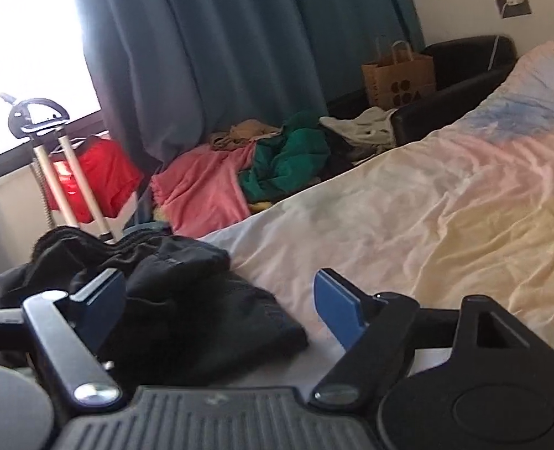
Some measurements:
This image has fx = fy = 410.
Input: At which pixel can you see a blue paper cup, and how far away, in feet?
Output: I don't see a blue paper cup.
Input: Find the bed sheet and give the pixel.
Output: [488, 222]
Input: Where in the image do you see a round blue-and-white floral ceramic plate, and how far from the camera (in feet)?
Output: I can't find the round blue-and-white floral ceramic plate in this picture.
